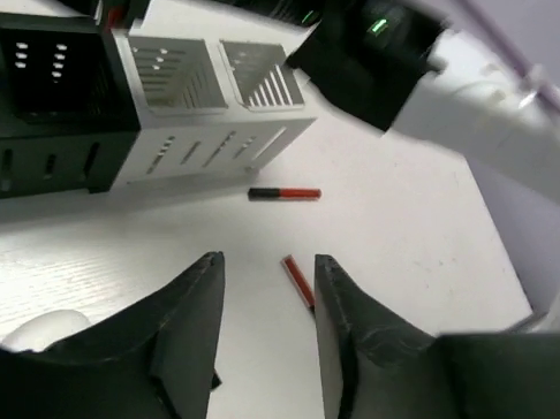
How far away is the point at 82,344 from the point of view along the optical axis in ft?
0.243

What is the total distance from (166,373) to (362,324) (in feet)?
0.123

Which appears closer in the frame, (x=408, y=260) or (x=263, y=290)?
(x=263, y=290)

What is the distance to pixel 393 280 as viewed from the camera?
626mm

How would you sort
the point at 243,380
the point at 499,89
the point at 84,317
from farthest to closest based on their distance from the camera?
1. the point at 243,380
2. the point at 84,317
3. the point at 499,89

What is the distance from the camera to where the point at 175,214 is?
1.620 ft

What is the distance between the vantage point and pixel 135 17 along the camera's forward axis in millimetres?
251

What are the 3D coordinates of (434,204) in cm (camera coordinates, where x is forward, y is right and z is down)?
(73.4, 25.3, -0.8)

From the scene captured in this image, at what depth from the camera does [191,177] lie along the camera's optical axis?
520 mm

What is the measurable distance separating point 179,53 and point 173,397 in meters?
0.402

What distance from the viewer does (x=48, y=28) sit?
0.351 m

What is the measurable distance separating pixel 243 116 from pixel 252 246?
0.556ft

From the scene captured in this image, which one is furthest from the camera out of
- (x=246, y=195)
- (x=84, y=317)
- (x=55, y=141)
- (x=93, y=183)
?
(x=246, y=195)

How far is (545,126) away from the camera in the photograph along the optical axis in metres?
0.262

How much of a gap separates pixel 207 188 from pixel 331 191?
18.2 centimetres

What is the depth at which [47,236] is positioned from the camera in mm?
420

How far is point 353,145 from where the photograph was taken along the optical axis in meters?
0.681

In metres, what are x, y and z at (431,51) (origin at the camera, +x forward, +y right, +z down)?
(0.270, 0.091, -0.095)

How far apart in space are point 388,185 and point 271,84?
10.76 inches

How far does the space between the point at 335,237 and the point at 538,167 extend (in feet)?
1.107

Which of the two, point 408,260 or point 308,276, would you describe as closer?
point 308,276

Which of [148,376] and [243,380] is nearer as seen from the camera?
[148,376]

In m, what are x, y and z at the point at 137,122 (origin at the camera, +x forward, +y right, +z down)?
(0.363, -0.114, -0.070)
